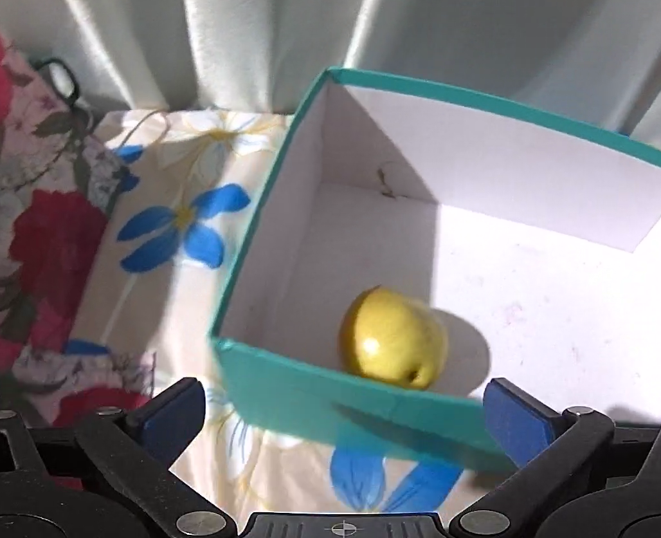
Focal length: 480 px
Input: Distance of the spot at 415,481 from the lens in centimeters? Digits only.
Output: 25.6
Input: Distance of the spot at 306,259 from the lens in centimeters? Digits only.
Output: 34.2
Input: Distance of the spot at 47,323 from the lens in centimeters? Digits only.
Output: 28.1
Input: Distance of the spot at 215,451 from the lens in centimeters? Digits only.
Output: 25.9
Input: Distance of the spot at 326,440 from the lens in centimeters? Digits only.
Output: 25.9
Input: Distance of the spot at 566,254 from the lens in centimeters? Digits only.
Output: 35.7
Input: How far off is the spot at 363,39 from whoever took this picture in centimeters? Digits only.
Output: 35.6
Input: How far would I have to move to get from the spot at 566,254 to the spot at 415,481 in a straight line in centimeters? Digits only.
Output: 21.9
